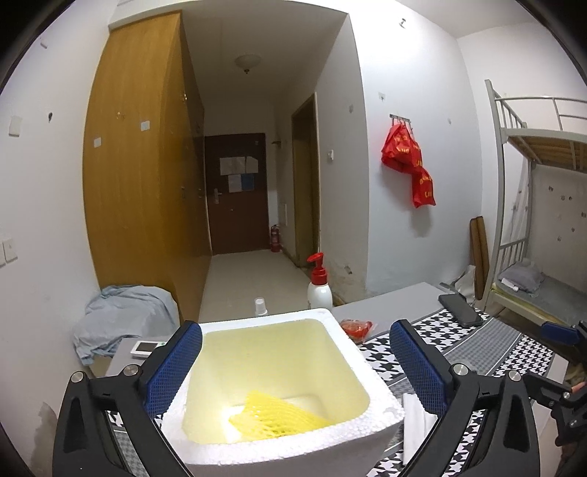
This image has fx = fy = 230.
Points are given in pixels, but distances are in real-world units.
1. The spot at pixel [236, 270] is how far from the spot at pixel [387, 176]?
approximately 2.34m
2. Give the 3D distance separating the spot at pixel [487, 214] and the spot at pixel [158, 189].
approximately 2.94m
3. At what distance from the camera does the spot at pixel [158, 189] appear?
approximately 1.10m
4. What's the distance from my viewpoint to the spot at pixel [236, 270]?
approximately 3.05m
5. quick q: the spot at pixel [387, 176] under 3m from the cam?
yes
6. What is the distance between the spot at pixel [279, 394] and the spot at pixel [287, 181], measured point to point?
approximately 3.08m
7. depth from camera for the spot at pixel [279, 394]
approximately 0.28m
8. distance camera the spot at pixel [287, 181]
approximately 3.09m
